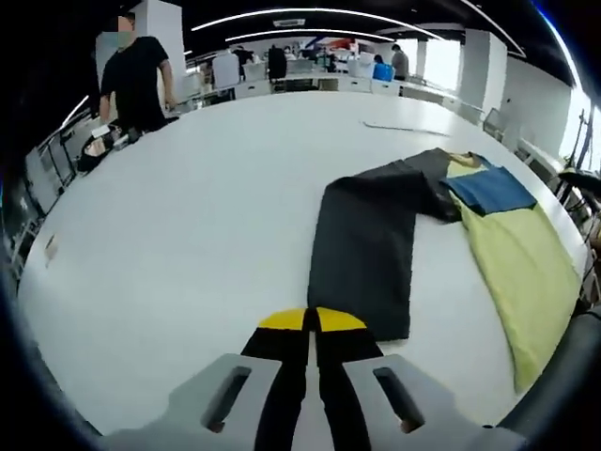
For my depth test, please say which of the spot at (422, 112) and the spot at (272, 183) is the farther object.
Answer:
the spot at (422, 112)
Could you work out the distance between the spot at (272, 183) and the spot at (432, 256)? Report lengths in mm.
Answer:
~218 mm
Check if the spot at (201, 256) is closer to camera than the spot at (162, 342).
Answer:
no
Depth estimate for the spot at (260, 179), please. Report lengths in mm.
Answer:
~275 mm
Is it the case that the spot at (432, 256) lies farther from the camera than the spot at (449, 180)?
Answer:
no
Determine the distance from the spot at (201, 256) to the spot at (449, 180). Report lengths in mm.
Answer:
~361 mm
